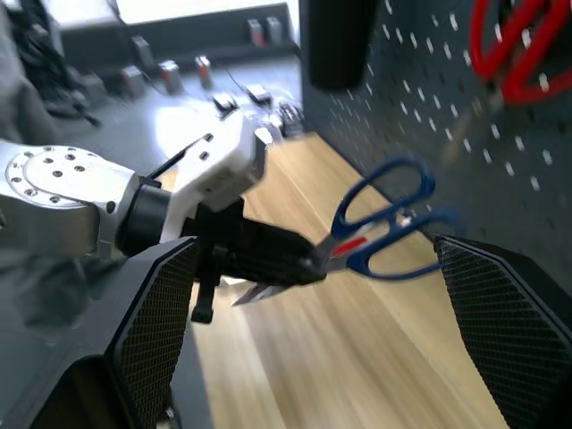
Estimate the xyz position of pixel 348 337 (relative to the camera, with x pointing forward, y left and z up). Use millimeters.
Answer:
(334, -63, -117)

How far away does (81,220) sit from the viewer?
20.1 centimetres

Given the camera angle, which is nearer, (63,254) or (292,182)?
(63,254)

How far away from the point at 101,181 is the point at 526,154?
29.4 cm

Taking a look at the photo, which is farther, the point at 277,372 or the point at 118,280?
the point at 277,372

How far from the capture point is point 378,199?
479 millimetres

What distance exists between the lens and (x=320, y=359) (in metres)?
0.319

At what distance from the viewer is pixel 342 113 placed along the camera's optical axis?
525 mm

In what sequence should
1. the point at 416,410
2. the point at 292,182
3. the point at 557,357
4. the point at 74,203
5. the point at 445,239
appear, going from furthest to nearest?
the point at 292,182, the point at 416,410, the point at 74,203, the point at 445,239, the point at 557,357

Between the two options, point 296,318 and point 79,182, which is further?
point 296,318

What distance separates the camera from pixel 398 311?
34.9 cm

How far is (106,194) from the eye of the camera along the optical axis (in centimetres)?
20.6

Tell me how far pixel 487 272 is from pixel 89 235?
0.686 feet

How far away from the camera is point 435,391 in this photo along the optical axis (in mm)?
292

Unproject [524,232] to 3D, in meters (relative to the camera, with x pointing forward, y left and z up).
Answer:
(0.285, -0.198, -0.015)

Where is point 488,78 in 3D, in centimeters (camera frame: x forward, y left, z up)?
(24.7, -14.6, 9.6)

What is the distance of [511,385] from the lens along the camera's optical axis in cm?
7.2

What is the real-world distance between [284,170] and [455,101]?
0.957ft

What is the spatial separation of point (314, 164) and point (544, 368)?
1.668 ft

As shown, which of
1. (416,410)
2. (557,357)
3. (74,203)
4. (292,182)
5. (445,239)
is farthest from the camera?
(292,182)

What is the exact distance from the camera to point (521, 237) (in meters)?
0.290

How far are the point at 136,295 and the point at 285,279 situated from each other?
0.186m

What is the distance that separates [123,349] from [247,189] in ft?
0.440
